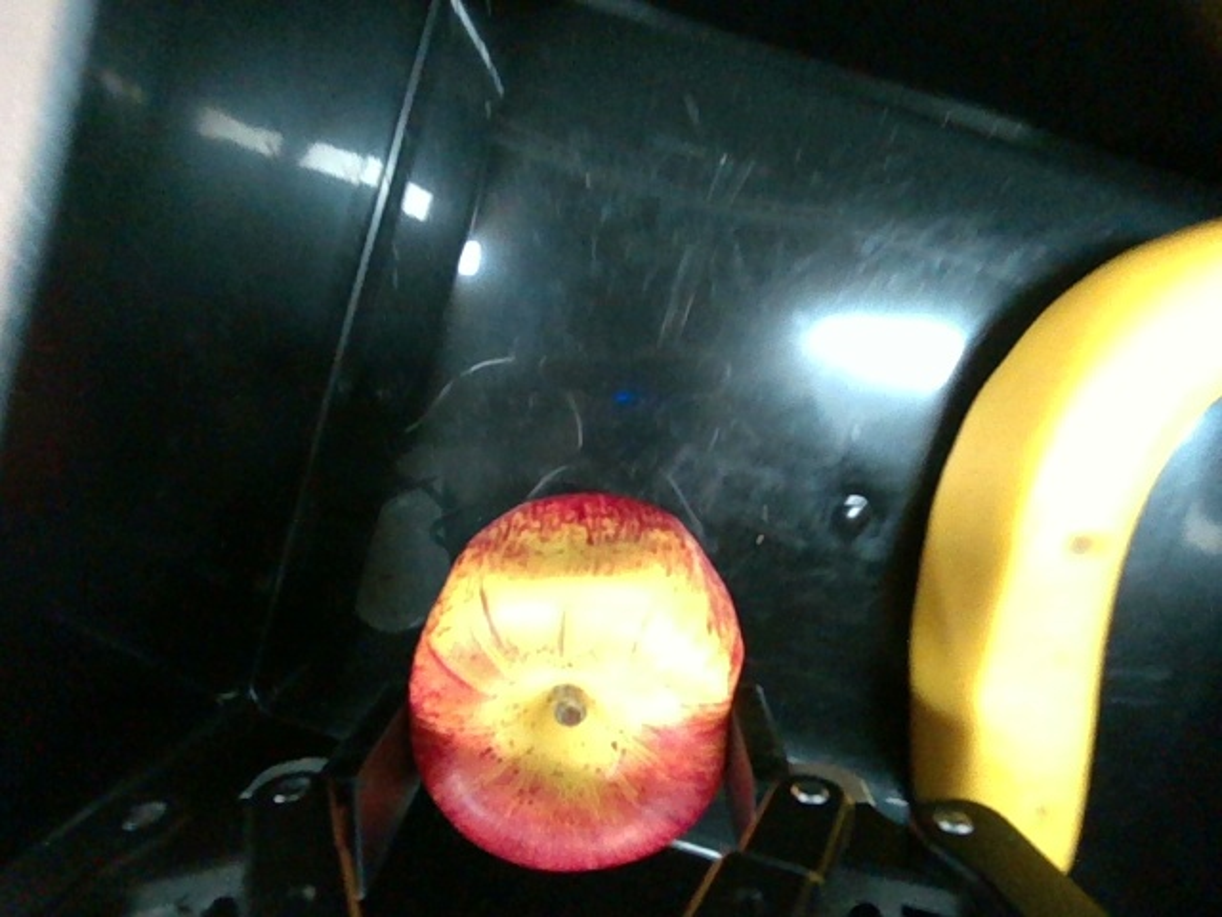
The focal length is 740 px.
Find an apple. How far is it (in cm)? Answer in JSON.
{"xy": [579, 663], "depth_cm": 12.8}
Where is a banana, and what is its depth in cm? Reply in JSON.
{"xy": [1072, 430], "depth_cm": 16.3}
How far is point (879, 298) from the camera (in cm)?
19.8
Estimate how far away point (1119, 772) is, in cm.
21.1
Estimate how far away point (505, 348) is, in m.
0.204
